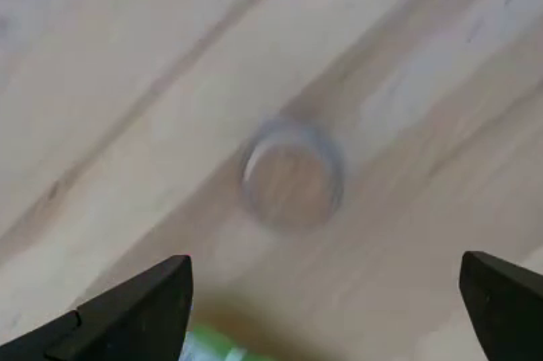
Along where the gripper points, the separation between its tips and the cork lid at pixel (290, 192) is 10.1cm.
